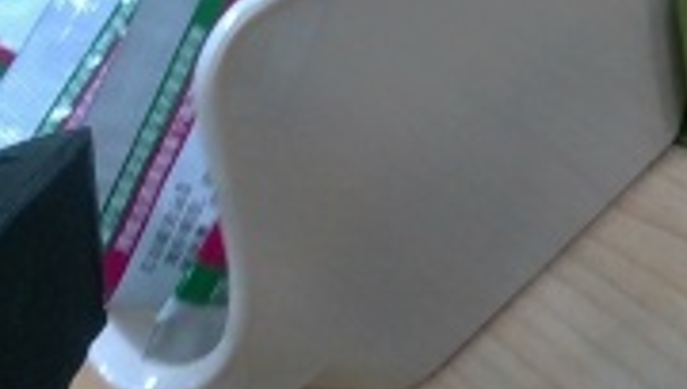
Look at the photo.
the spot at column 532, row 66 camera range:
13 centimetres
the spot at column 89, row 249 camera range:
9 centimetres
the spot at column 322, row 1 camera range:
9 centimetres
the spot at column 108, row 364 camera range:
12 centimetres
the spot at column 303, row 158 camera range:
10 centimetres
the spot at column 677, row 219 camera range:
20 centimetres
